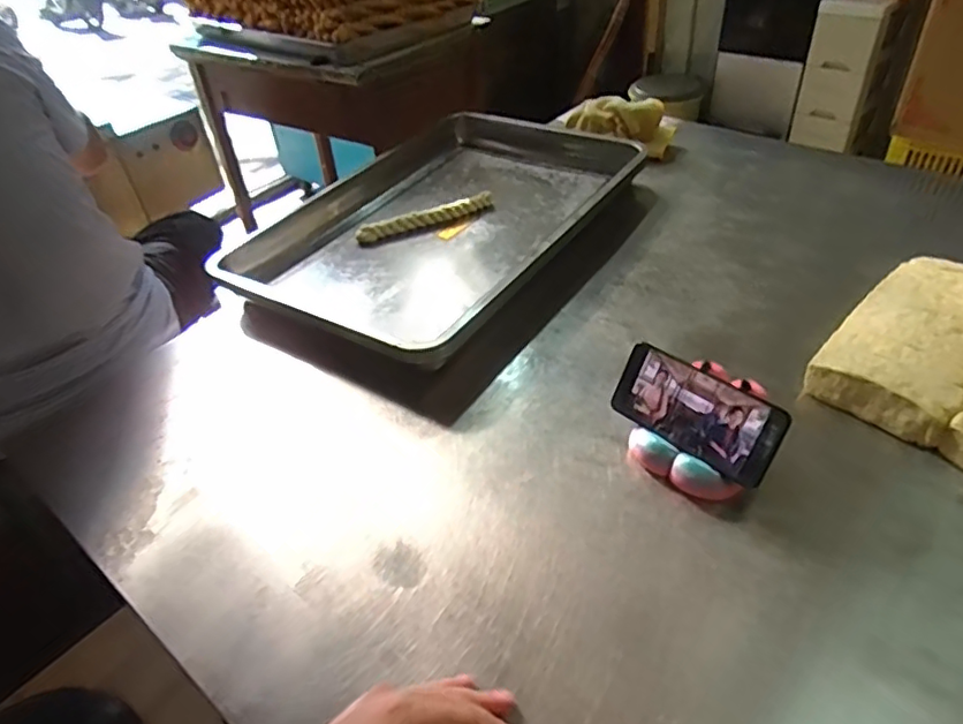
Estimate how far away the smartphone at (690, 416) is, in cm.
60.4
